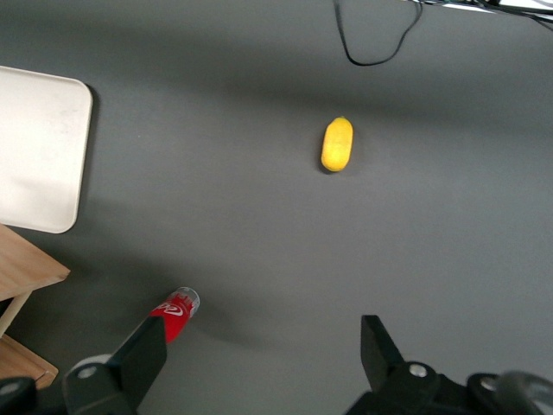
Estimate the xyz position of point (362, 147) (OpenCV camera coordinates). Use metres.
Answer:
(0.143, -0.106, 0.581)

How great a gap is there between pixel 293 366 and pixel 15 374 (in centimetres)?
47.1

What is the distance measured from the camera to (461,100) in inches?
22.68

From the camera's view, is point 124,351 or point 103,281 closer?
point 124,351

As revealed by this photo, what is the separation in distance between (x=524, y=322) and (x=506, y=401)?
66.1 cm

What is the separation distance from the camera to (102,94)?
57.6 cm

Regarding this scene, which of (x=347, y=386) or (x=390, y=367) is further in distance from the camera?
(x=347, y=386)

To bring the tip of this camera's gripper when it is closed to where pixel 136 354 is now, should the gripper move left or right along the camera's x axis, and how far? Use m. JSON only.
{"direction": "left", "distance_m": 0.041}

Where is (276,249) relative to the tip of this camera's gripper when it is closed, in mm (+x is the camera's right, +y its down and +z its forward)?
(3, 20, 436)

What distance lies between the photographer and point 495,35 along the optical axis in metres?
0.570

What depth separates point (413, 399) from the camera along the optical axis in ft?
0.277

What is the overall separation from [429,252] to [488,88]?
30.4 cm

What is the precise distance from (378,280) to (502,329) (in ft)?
0.807

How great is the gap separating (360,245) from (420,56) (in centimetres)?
34.5

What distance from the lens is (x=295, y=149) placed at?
581mm

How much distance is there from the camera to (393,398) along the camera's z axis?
0.084 metres

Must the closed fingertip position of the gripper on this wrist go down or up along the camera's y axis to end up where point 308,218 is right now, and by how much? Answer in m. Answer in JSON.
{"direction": "up", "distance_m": 0.035}

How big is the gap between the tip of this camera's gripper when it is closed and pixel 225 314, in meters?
0.473

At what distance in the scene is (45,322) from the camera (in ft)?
1.973

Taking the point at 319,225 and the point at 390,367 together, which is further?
the point at 319,225

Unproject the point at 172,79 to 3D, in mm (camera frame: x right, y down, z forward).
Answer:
(-187, -224, 574)

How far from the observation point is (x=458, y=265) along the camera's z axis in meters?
0.592

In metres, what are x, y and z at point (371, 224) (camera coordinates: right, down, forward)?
(0.160, 0.029, 0.588)

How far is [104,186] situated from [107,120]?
0.378ft

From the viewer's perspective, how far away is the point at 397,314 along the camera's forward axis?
0.597m
